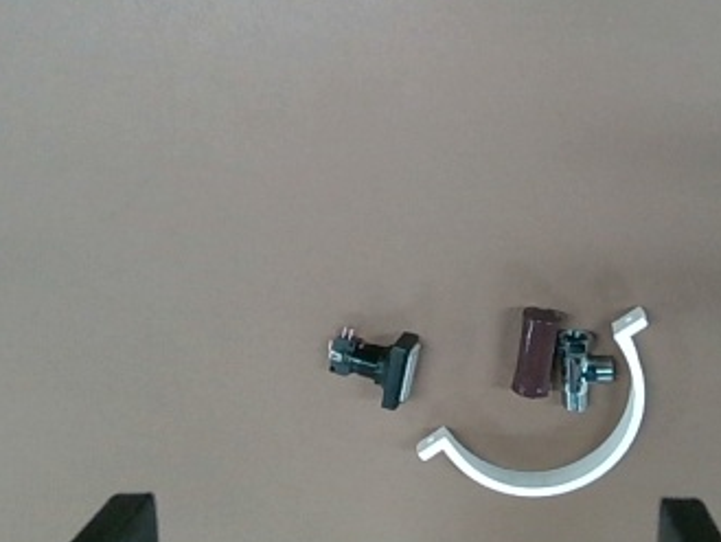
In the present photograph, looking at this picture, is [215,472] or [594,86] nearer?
[594,86]

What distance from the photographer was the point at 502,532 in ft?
2.230

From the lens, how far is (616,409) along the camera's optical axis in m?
0.637

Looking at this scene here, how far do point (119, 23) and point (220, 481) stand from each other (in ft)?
1.176

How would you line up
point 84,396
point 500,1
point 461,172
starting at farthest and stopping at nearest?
point 84,396 > point 461,172 > point 500,1

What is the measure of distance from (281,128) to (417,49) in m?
0.113

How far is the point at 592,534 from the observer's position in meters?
0.669

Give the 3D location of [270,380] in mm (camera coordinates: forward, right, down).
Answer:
(672, -67, 84)

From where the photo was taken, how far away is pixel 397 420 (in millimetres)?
666

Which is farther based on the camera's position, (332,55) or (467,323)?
(467,323)

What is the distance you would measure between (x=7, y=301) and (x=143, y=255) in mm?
115

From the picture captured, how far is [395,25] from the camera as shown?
1.911 feet

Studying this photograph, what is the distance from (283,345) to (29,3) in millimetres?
304

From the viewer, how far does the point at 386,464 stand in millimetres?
677

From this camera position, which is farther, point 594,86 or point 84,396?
point 84,396

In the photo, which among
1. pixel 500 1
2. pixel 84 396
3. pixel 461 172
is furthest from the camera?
pixel 84 396

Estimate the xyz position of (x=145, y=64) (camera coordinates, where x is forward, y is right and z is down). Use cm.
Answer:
(61.7, -15.1, -14.7)

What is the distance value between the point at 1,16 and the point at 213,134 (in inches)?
6.67

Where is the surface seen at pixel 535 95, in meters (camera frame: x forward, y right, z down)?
(0.582, 0.123, -0.123)

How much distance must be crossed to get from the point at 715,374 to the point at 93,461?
0.493m

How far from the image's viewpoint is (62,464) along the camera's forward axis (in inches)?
28.26

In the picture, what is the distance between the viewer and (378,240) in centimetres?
62.8

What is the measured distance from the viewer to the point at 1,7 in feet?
2.035
